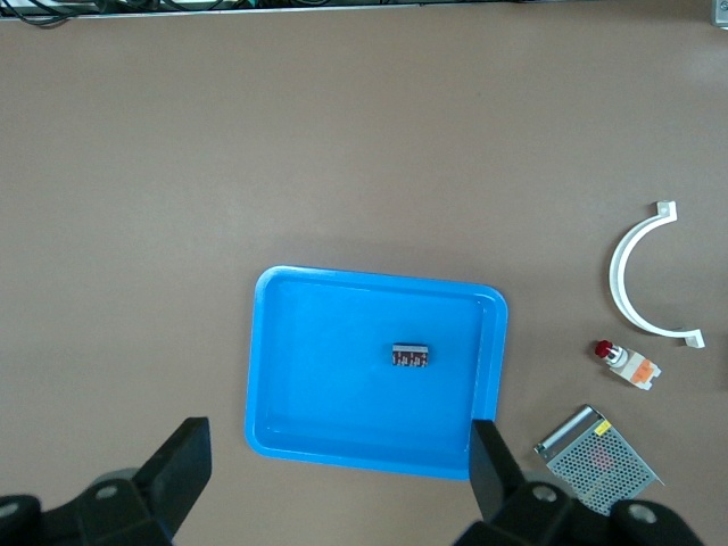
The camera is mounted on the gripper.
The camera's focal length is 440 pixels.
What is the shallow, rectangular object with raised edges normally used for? Holding or carrying small items
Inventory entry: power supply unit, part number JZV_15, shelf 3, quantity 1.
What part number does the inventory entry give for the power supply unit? The part number given is JZV_15.
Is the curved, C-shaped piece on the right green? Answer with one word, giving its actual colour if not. White
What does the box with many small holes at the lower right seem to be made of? It seems to be made of metal.
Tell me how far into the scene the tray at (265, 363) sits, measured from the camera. 607 millimeters
